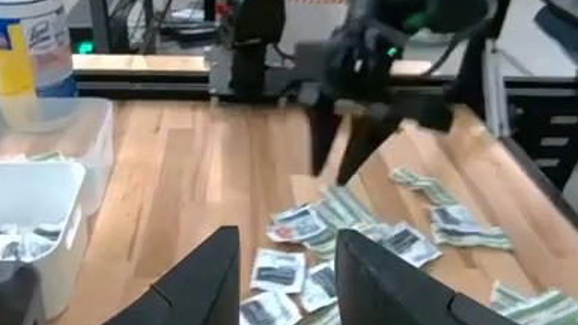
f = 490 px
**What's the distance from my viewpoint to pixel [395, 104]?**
436 mm

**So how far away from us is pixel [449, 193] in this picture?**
610 mm

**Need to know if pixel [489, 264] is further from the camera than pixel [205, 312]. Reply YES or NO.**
YES

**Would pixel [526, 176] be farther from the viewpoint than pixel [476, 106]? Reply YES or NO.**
NO

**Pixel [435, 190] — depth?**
607 mm

